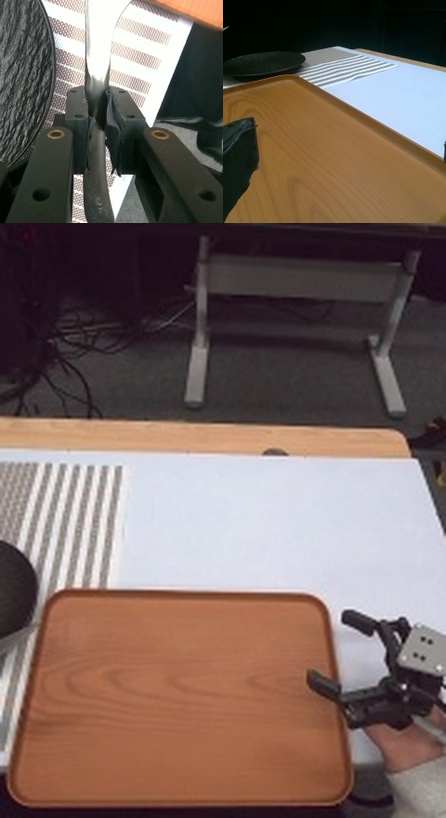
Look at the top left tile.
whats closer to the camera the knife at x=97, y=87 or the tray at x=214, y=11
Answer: Of the knife at x=97, y=87 and the tray at x=214, y=11, the one in front from the camera's view is the knife.
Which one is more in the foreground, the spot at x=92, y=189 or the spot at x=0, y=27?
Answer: Of the spot at x=92, y=189 and the spot at x=0, y=27, the shallower in depth is the spot at x=92, y=189.
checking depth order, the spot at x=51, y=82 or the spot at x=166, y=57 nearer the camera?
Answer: When the spot at x=51, y=82 and the spot at x=166, y=57 are compared by distance to the camera, the closer is the spot at x=51, y=82.
